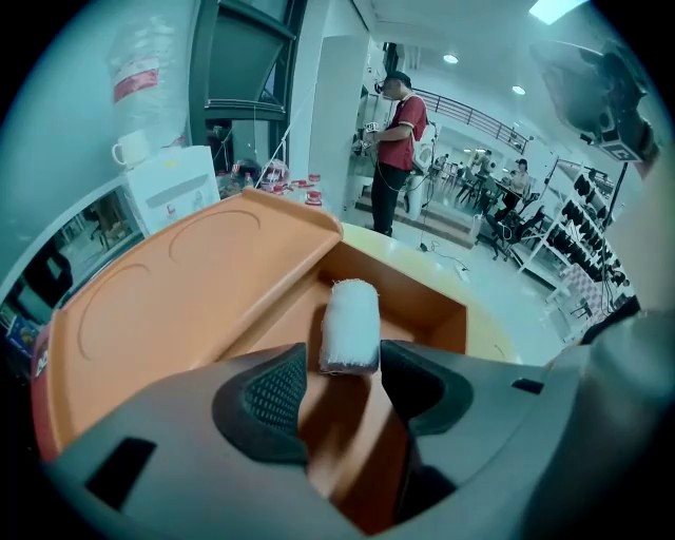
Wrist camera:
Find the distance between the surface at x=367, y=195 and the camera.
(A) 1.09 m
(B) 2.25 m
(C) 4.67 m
B
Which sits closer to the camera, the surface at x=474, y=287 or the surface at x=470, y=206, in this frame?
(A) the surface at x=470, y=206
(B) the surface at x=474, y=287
B
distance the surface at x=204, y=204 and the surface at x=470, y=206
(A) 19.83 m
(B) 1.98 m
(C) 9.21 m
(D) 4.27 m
D
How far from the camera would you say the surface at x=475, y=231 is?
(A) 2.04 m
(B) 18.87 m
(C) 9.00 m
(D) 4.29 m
A
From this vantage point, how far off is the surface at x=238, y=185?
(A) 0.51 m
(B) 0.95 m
B
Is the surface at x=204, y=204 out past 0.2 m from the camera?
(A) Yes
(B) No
A
